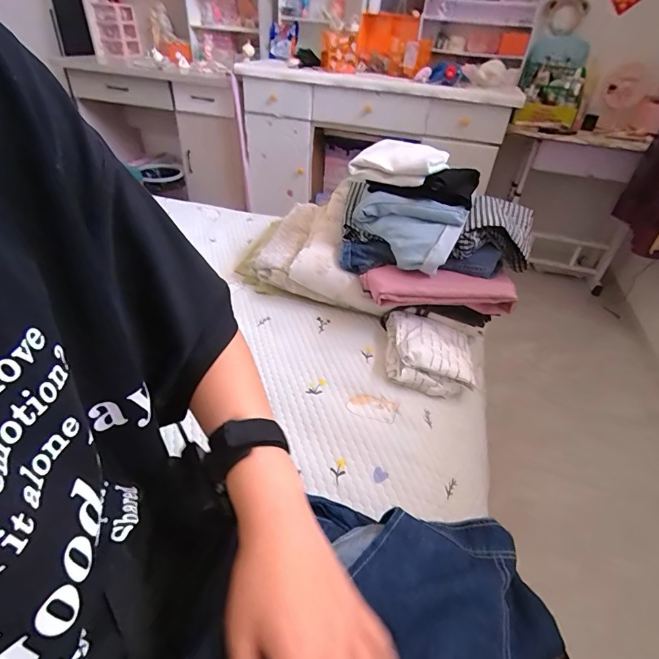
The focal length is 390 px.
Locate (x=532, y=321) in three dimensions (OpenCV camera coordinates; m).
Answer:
(0.879, -0.037, 1.701)

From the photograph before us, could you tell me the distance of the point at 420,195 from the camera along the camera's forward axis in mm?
702

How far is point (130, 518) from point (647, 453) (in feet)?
4.508

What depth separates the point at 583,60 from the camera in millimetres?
1556

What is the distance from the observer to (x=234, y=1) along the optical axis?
1810 mm

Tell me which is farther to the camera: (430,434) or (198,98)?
(198,98)

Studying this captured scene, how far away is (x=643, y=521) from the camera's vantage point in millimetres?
1020

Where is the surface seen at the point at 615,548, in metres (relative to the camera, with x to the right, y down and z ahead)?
(0.716, 0.549, 0.984)

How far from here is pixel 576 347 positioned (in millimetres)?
1509

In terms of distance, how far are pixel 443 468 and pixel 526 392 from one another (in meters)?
0.897

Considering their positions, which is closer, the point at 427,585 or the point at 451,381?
the point at 427,585

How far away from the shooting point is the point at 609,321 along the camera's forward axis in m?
1.660

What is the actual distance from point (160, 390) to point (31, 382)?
136 millimetres

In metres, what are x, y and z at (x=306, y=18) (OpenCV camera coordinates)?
(-0.101, -1.378, 1.741)

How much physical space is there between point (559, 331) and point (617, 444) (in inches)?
22.87

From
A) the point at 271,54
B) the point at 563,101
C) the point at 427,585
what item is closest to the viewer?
the point at 427,585

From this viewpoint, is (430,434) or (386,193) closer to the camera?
(430,434)

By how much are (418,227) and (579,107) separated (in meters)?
1.424

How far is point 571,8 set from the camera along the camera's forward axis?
163.9 cm

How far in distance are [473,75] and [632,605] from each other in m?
1.716

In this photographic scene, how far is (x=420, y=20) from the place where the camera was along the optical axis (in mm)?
1667

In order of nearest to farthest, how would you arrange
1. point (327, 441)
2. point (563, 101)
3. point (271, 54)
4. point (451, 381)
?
point (327, 441)
point (451, 381)
point (563, 101)
point (271, 54)

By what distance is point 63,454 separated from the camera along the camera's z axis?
225 mm
